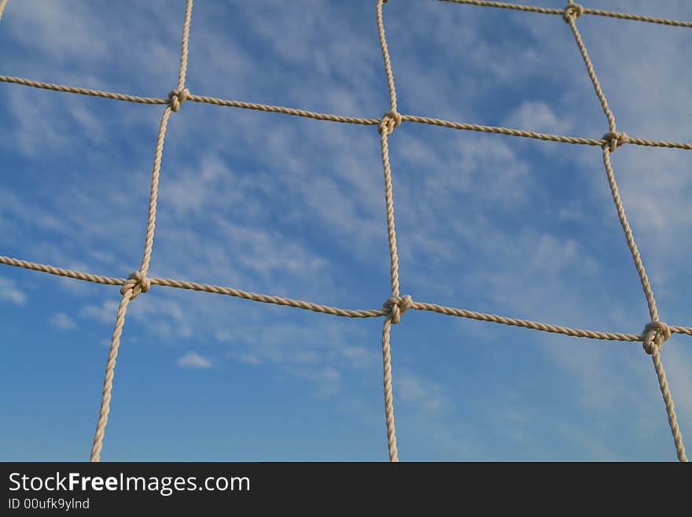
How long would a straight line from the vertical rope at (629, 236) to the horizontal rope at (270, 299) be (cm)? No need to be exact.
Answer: 20
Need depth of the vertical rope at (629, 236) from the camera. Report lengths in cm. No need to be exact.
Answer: 51
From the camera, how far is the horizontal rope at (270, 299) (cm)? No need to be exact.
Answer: 46
